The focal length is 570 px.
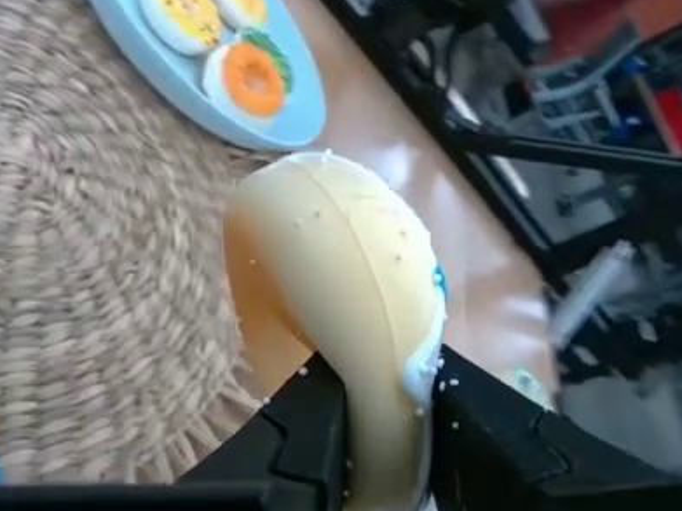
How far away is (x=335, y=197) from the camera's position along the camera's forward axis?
94 millimetres

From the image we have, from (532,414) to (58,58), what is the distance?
0.252 metres

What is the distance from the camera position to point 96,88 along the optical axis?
0.255 metres

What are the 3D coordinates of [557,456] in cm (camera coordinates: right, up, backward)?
(2.4, -2.2, -6.3)

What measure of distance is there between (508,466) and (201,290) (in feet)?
0.688

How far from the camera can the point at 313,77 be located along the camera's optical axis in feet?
1.266

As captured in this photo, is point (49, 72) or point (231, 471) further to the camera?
point (49, 72)

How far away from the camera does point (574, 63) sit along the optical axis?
342.5cm

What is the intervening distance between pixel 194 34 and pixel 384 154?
229mm

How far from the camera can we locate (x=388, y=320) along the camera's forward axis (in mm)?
85

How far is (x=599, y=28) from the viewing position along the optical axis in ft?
11.150

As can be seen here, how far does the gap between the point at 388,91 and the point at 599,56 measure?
3345mm

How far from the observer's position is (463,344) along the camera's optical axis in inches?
18.14

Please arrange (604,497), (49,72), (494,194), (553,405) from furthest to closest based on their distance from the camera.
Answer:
(494,194) > (553,405) > (49,72) > (604,497)

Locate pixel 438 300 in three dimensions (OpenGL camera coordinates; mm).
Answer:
(16, -7, -92)

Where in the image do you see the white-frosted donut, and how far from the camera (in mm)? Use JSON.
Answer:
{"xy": [346, 288], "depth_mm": 87}

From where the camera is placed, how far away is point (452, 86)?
602 mm

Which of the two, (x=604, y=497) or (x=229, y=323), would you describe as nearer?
(x=604, y=497)
